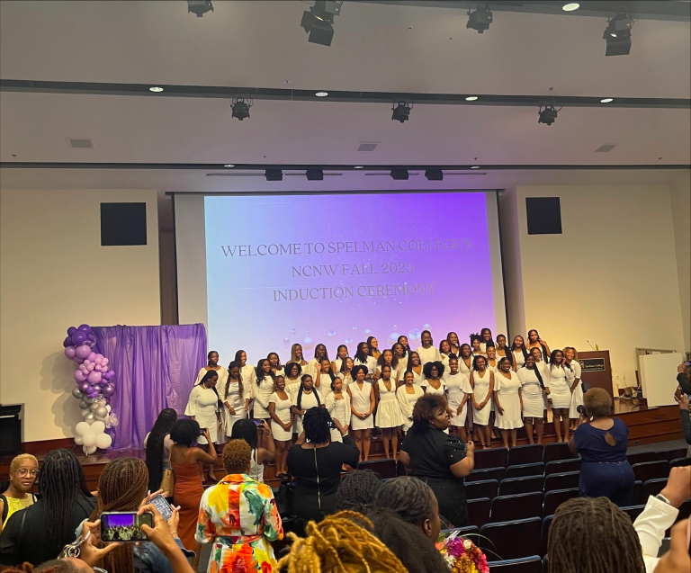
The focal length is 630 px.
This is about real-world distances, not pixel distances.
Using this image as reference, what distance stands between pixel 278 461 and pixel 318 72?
15.2ft

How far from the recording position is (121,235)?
10.1m

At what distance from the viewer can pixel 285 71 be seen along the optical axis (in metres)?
6.55

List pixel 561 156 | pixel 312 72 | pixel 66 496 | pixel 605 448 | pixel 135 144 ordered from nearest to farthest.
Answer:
pixel 66 496
pixel 605 448
pixel 312 72
pixel 135 144
pixel 561 156

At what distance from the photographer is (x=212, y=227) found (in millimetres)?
10742

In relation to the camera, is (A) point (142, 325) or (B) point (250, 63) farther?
(A) point (142, 325)

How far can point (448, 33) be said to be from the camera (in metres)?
5.96

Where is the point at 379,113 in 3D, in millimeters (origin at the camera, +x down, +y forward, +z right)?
(-2148, 7883, 419)

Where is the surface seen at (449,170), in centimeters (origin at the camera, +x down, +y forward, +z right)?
(-192, 1052, 172)

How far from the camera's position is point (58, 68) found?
6.20 metres

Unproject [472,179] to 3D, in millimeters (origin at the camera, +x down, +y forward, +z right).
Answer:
(-1880, 11133, 2235)

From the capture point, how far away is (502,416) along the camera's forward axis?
8547mm

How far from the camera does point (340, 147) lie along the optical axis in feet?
29.7

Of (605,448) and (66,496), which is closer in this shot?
(66,496)

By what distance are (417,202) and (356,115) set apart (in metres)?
3.91

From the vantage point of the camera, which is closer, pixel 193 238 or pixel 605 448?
pixel 605 448

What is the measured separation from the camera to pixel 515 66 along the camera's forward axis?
6.77 metres

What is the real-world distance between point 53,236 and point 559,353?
7773mm

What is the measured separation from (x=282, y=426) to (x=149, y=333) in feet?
10.2

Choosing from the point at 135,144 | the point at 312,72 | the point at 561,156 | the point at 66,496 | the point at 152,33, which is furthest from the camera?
the point at 561,156

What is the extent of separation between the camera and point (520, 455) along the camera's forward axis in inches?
233

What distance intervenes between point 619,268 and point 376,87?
7.29 m

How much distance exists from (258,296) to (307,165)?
2.43 meters
